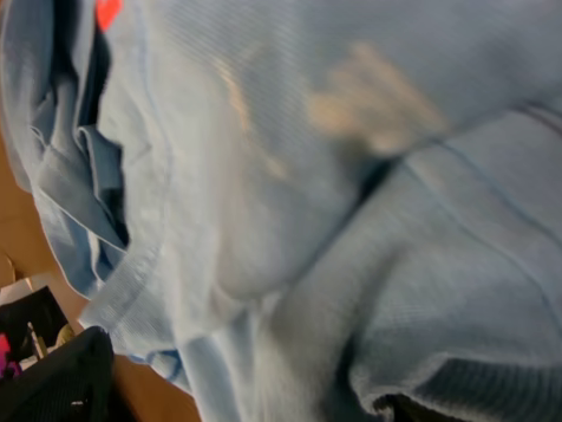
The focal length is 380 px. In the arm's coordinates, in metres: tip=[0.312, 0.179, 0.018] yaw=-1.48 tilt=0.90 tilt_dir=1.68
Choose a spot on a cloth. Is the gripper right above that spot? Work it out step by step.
Cloth: at (443, 112)
Where the gripper would land: (280, 322)
Gap right in the image: about 0.025 m
Gap up in the image: about 0.058 m
Image right, in the arm's axes = (cos(yaw), sin(yaw)) = (cos(-1.48), sin(-1.48)) = (0.091, -0.996)
Image up, in the arm's axes = (-sin(yaw), cos(yaw)) = (0.996, 0.091)
Move = gap right * image right + gap up * image up = 0.025 * (0.091, -0.996) + 0.058 * (0.996, 0.091) = (0.060, -0.020) m
New position = tip + move = (0.312, 0.179) + (0.060, -0.020) = (0.372, 0.159) m
Distance to move = sqrt(0.060^2 + (-0.020)^2) = 0.063 m
Lined up (within 0.02 m)? 0.063 >= 0.02, so no
